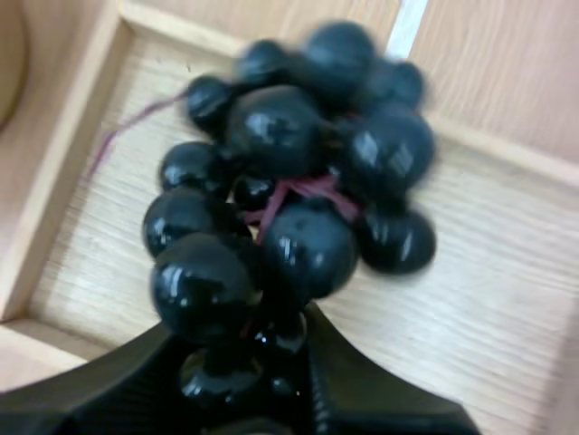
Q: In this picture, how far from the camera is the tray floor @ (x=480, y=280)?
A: 6.4 inches
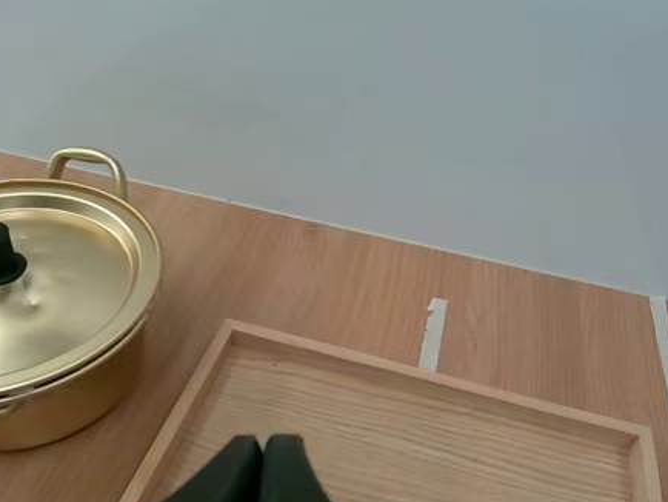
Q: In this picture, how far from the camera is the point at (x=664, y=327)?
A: 17.1 inches
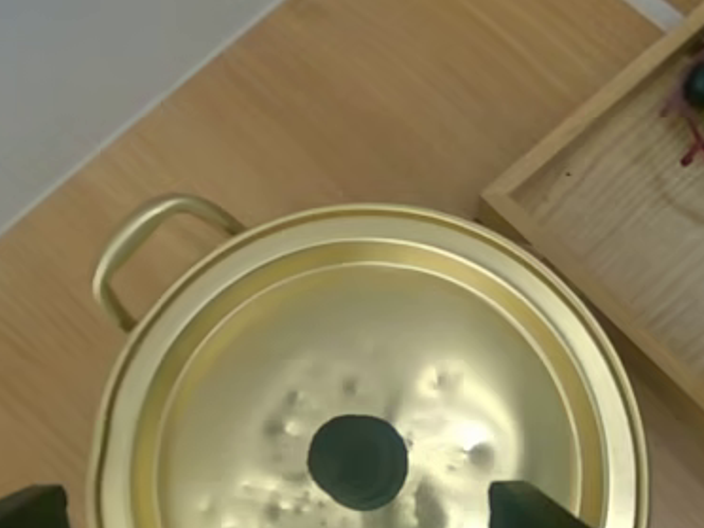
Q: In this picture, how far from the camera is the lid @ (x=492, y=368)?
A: 9.0 inches
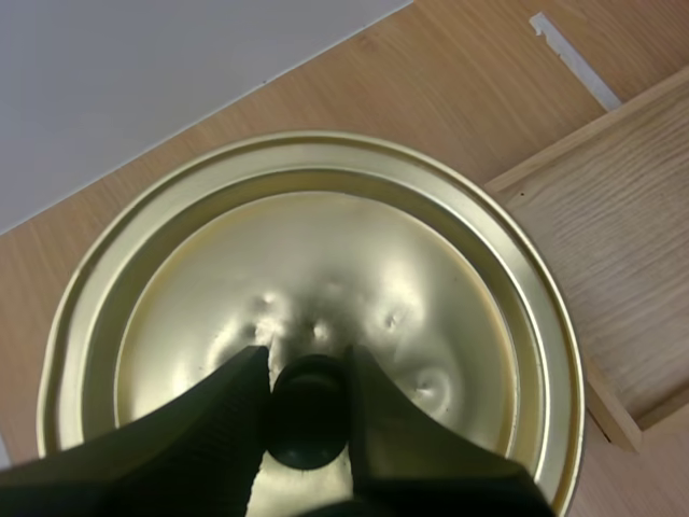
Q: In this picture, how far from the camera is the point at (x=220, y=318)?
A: 5.7 inches
